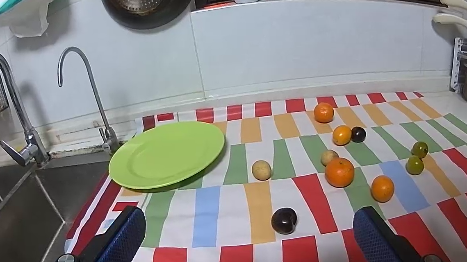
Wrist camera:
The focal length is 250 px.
### If the arm must approach the orange fruit at (339,171) from the side without crossing over the tan round fruit at (262,171) in the image, should it come from the left or right?
Right.

### Suppose someone mistakenly exchanged the positions of the tan round fruit at (262,171) and the orange fruit at (339,171). Would the orange fruit at (339,171) end up on the right or left of the tan round fruit at (262,171) from this camera's view?
Left.

### If you scatter-plot the objects' pixel coordinates on matplotlib's default y-up axes without inverting them, which of the tan round fruit at (262,171) or the dark round fruit at (285,219) is plotted higher?
The dark round fruit.

